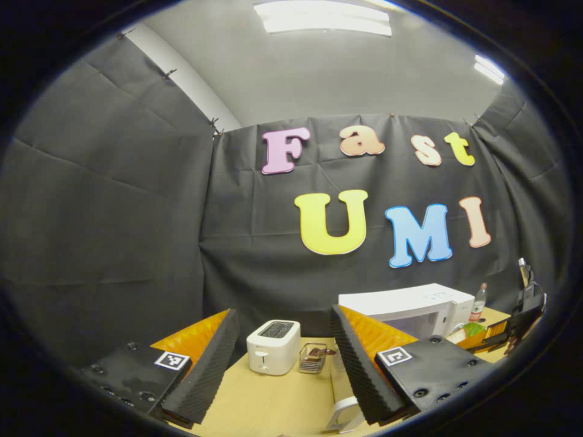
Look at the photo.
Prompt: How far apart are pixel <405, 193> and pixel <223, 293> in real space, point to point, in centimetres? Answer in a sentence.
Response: The Euclidean distance from pixel <405, 193> to pixel <223, 293> measures 105.4 centimetres.

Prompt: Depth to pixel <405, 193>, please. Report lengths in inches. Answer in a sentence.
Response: From the lens, pixel <405, 193> is about 33.5 inches away.

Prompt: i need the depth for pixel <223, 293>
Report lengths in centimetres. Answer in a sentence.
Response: From the viewpoint of this photo, pixel <223, 293> is 82.3 centimetres away.

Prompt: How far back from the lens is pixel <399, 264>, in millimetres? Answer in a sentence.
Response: Pixel <399, 264> is at a depth of 760 millimetres.

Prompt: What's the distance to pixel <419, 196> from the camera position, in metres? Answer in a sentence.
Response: The camera is separated from pixel <419, 196> by 0.831 metres.

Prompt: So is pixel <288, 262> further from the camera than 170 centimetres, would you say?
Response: no

